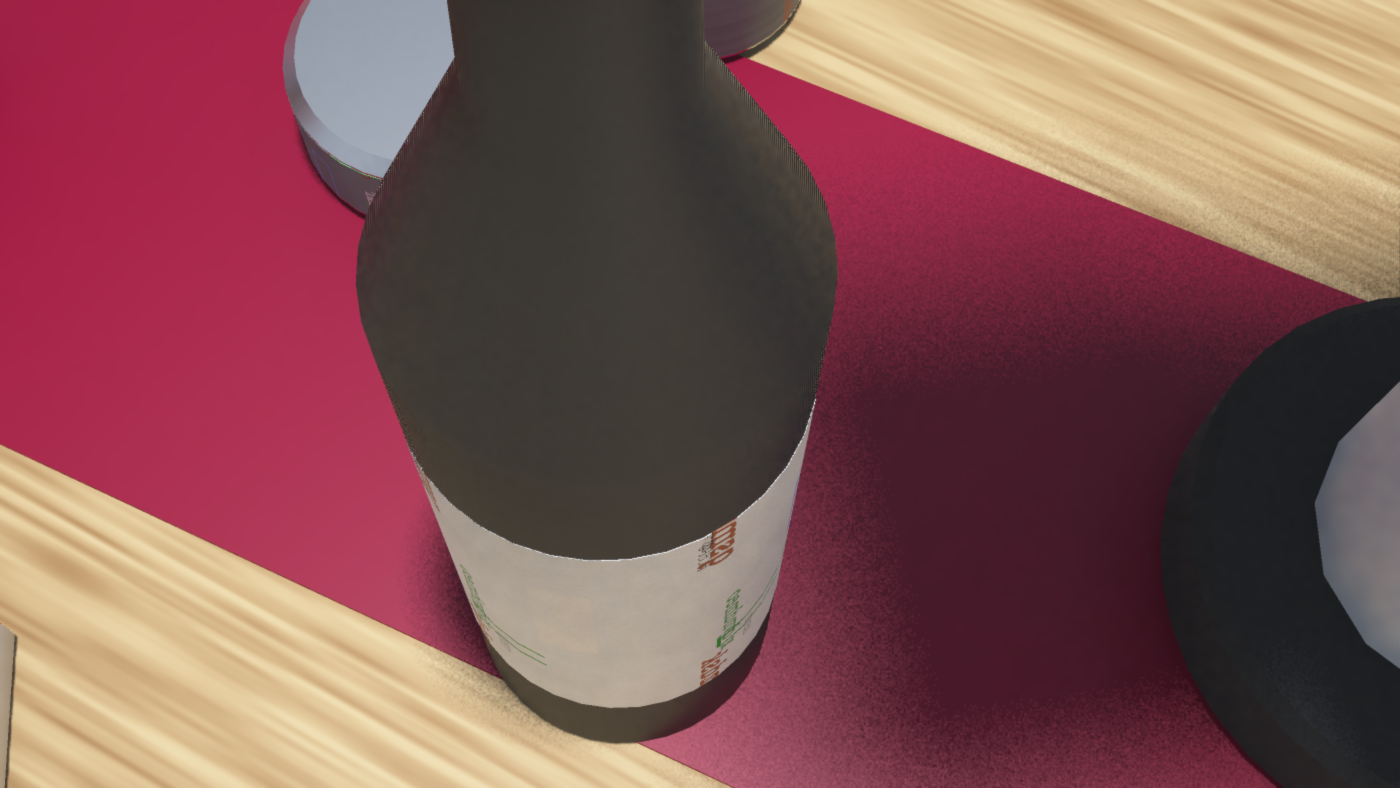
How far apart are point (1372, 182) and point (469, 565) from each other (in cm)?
31.5

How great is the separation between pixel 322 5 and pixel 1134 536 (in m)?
0.270

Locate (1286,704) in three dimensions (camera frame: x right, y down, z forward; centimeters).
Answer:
(13.9, 7.3, 38.2)

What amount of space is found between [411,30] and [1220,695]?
0.281 m

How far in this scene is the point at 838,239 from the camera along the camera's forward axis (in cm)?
47.0

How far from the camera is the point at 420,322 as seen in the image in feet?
0.762

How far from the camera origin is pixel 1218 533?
39.9 cm

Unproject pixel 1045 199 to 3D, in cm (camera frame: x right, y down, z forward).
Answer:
(10.2, -5.7, 47.7)

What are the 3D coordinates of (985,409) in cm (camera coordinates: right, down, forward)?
(7.9, 0.4, 44.9)

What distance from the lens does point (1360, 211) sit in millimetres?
479

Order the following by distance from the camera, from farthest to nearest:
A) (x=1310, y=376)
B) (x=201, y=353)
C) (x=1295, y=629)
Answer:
1. (x=201, y=353)
2. (x=1310, y=376)
3. (x=1295, y=629)

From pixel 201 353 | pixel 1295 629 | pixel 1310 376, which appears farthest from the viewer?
pixel 201 353

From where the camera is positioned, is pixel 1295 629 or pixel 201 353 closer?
pixel 1295 629

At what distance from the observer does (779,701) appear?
1.362 ft

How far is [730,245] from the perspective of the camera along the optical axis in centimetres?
22.1

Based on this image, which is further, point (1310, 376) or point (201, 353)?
point (201, 353)

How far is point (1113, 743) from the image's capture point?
41.2 centimetres

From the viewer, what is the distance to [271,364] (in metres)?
0.451

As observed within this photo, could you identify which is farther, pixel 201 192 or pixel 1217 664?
pixel 201 192

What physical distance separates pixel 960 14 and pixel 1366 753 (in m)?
0.251

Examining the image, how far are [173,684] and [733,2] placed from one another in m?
0.243

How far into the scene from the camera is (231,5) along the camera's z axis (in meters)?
0.499

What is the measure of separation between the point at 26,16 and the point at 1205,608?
385 millimetres
